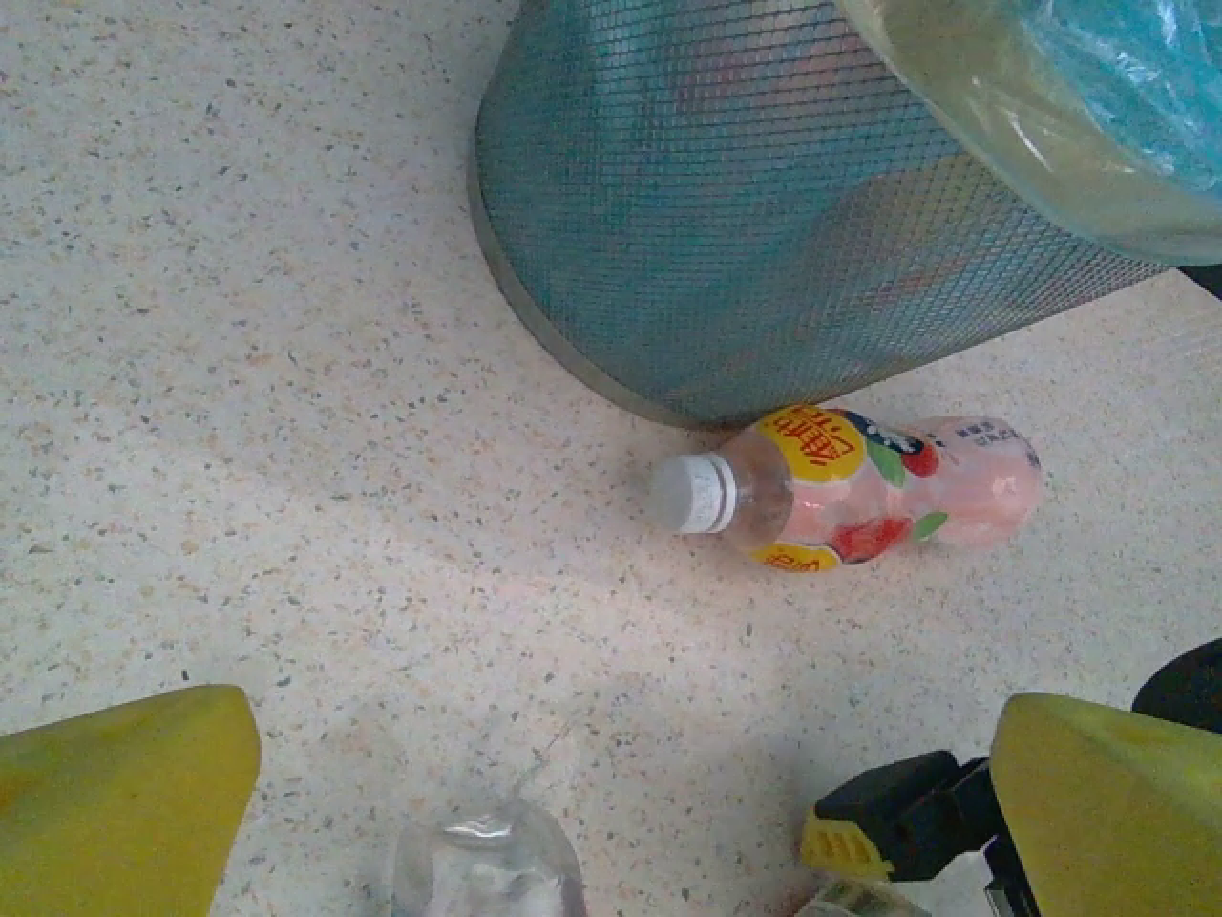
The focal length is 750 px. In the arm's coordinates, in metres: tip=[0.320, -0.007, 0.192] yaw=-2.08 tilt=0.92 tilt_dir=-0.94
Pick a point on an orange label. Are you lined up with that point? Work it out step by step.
Orange label: pixel (821, 444)
Where the gripper would land if lowered vertically: (360, 721)
Offset right in the picture ≈ 0.148 m
Offset up in the picture ≈ 0.102 m
Picture right, in the arm's axes = (cos(yaw), sin(yaw)) = (cos(-2.08), sin(-2.08)) = (-0.487, -0.873)
Picture up, in the arm's axes = (-sin(yaw), cos(yaw)) = (0.873, -0.487)
Move = offset right * picture right + offset up * picture up = 0.148 * (-0.487, -0.873) + 0.102 * (0.873, -0.487) = (0.017, -0.179) m
New position = tip + move = (0.320, -0.007) + (0.017, -0.179) = (0.337, -0.186) m
Distance to move = sqrt(0.017^2 + (-0.179)^2) = 0.180 m
Lined up (within 0.02 m)? 0.180 >= 0.02, so no
